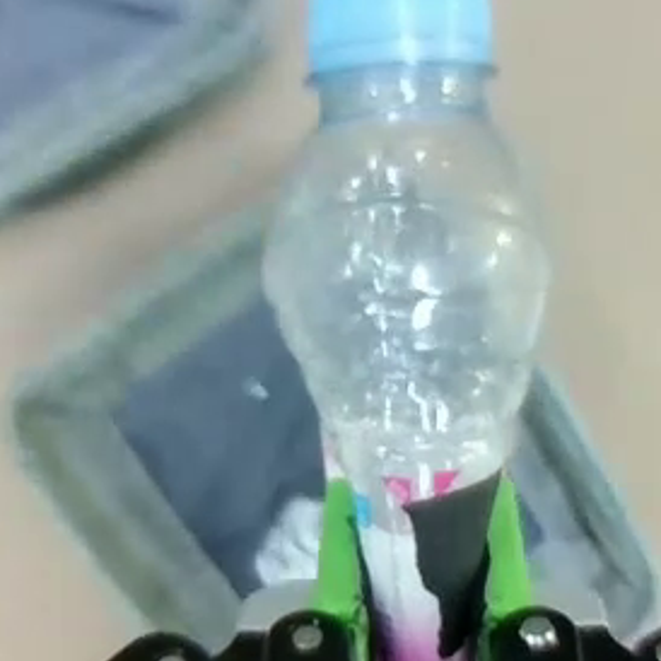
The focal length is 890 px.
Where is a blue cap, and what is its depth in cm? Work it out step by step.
Pixel: (382, 13)
Opposite edges: (308, 21), (491, 10)
Size in pixels = √((491 − 308)² + (21 − 10)²) = 183 px
Actual size ≈ 3.0 cm
Depth = focal length × actual size / size in pixels = 890 × 3.0 / 183 = 14.6 cm
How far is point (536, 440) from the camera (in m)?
0.48
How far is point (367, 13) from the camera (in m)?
0.14
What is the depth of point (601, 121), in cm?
48.5
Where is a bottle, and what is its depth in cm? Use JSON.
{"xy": [408, 266], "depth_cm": 13.1}
